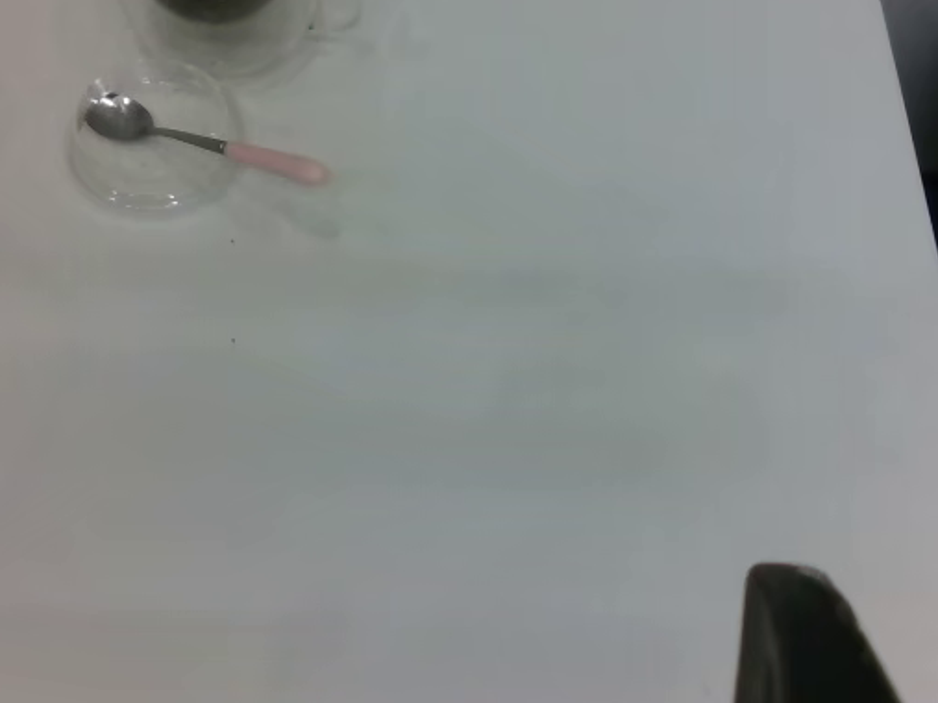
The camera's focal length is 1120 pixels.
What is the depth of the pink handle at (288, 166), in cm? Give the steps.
True size ~ 5.1 cm
Endpoints: (227, 151), (327, 176)
Size in pixels = sqrt((327 - 227)**2 + (176 - 151)**2) = 103 px
Distance from the camera = focal length * true size / size in pixels = 1120 * 5.1 / 103 = 55.5 cm
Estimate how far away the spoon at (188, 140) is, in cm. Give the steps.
True size ~ 12.2 cm
Endpoints: (87, 107), (317, 183)
Size in pixels = sqrt((317 - 87)**2 + (183 - 107)**2) = 242 px
Distance from the camera = focal length * true size / size in pixels = 1120 * 12.2 / 242 = 56.5 cm
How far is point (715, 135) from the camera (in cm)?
57.8
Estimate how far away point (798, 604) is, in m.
0.111
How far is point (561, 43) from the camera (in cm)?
60.3
